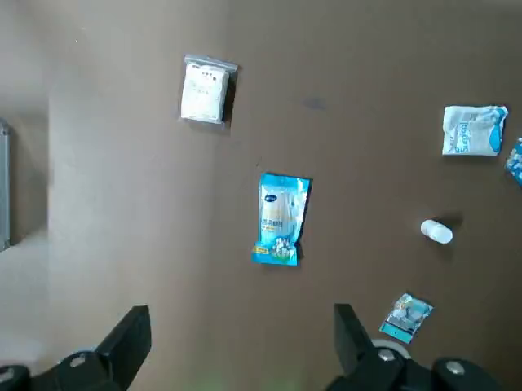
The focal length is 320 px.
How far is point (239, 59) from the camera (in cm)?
56.3
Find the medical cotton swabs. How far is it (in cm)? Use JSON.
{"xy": [283, 218], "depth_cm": 60.8}
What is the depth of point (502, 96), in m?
0.578
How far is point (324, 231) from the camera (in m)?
0.625
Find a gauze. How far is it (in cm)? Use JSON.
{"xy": [205, 91], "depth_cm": 54.8}
